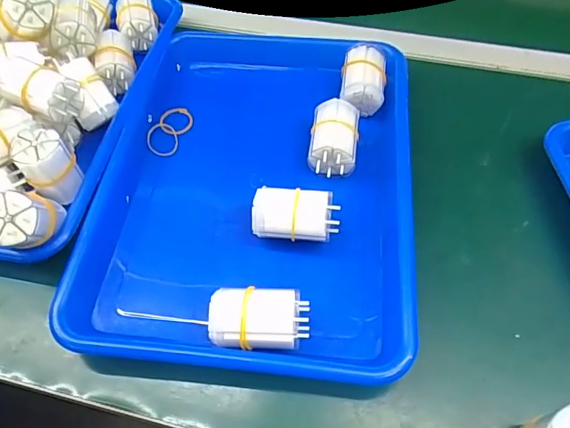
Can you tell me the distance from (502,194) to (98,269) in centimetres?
33.6

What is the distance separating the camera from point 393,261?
1.112 ft

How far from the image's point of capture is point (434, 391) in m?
0.311

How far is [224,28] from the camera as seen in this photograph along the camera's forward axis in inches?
20.95

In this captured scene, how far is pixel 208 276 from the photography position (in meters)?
0.359

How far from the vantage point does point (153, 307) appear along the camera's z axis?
1.130 ft

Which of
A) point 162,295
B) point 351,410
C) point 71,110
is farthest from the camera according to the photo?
point 71,110

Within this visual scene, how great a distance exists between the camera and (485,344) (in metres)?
0.330

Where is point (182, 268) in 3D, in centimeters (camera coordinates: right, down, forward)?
(-8.0, 4.3, 36.5)

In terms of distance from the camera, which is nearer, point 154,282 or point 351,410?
point 351,410

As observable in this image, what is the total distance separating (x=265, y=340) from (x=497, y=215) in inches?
8.81

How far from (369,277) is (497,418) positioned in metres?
0.124

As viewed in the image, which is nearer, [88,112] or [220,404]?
[220,404]

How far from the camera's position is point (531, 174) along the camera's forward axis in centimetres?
40.5

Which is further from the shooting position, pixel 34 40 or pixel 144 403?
pixel 34 40

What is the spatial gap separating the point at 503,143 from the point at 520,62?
0.403 ft

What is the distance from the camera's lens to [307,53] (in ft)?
1.677

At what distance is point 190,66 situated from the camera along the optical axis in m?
0.489

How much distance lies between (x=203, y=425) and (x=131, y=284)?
119 millimetres

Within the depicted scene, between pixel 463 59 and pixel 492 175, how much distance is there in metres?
0.159

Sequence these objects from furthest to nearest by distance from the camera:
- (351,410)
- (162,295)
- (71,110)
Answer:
(71,110) → (162,295) → (351,410)

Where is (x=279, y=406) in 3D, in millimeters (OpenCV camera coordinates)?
(-4, 129, 312)

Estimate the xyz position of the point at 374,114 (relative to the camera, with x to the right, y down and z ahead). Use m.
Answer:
(0.084, -0.093, 0.435)
